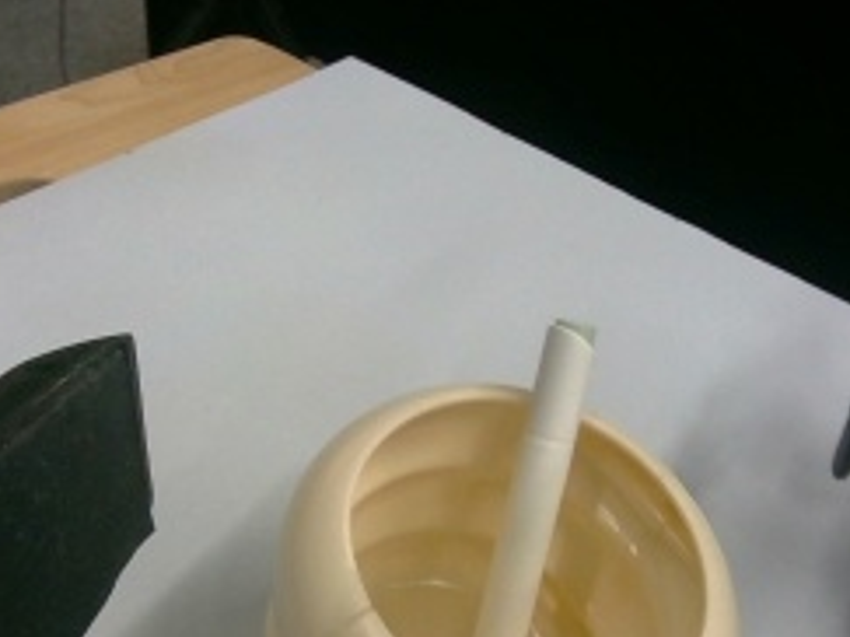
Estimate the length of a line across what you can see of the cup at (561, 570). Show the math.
Real size ≈ 9.6 cm
Endpoints: (278, 570), (725, 570)
Size in the image = 725 - 278 = 447 px
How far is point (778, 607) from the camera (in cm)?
28.6
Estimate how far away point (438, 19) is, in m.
1.205
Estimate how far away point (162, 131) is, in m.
0.454
